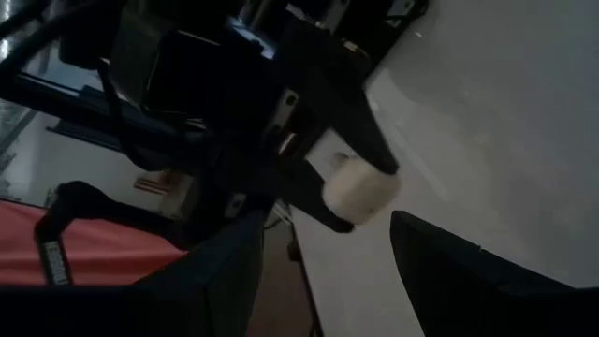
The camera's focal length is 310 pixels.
gap fingertips the bulb at pixel (362, 191): 2.2cm.
